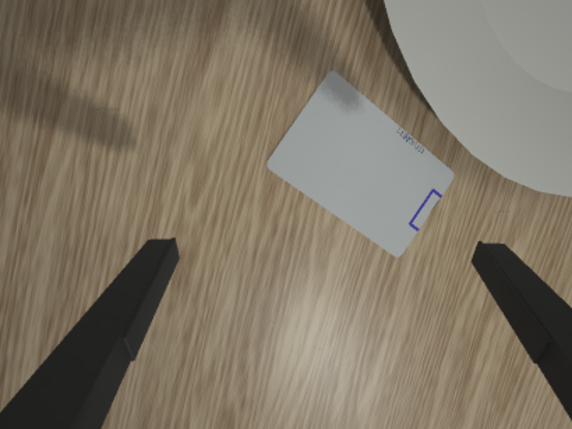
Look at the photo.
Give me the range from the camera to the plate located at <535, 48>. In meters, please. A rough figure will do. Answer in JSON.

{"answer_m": 0.17}

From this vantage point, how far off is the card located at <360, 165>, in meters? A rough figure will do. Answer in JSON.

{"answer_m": 0.17}

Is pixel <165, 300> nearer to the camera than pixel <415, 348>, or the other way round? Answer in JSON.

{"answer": "pixel <165, 300>"}

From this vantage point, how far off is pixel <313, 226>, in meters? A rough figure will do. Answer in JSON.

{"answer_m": 0.17}

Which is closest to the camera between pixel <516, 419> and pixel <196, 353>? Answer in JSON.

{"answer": "pixel <196, 353>"}

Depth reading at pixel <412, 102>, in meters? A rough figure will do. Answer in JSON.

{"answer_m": 0.16}

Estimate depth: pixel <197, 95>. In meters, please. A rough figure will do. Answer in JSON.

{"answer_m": 0.15}

